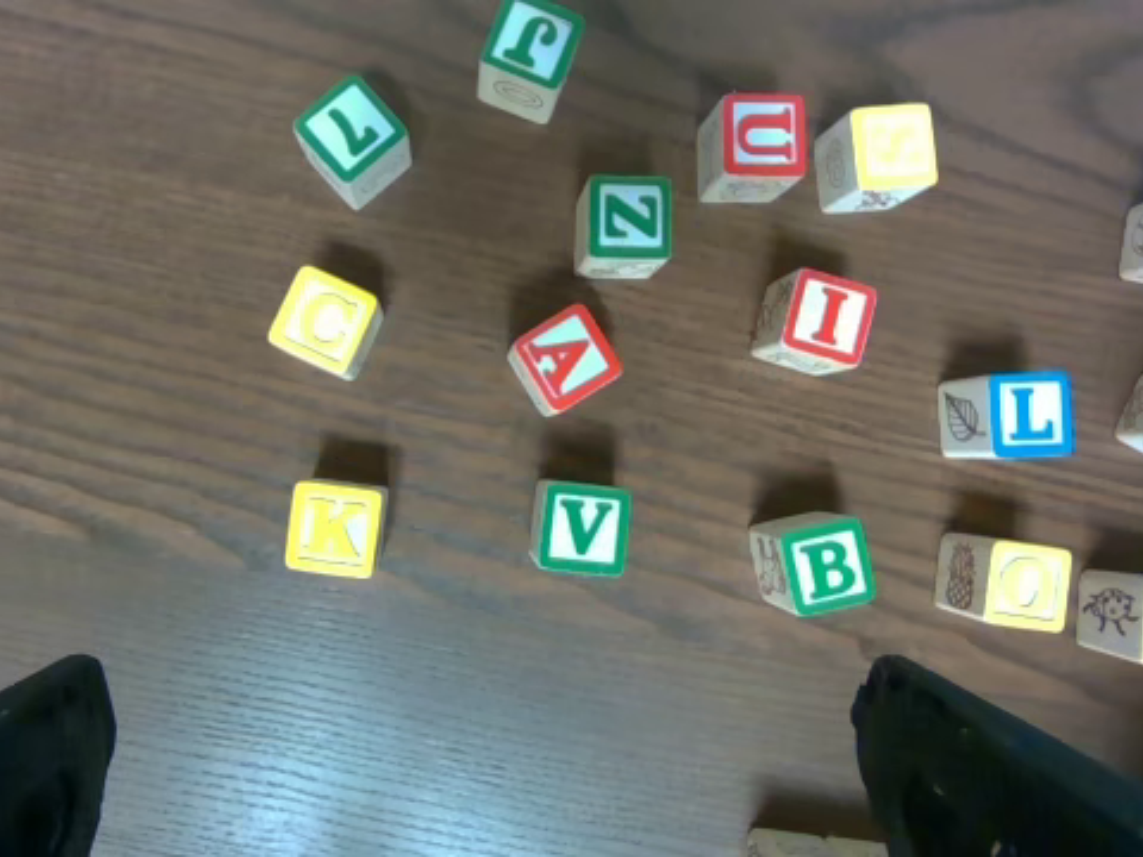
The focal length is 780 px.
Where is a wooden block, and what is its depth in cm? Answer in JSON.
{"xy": [353, 134], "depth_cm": 26.9}
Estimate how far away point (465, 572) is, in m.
0.295
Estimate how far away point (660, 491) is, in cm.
29.9
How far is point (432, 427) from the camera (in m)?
0.296
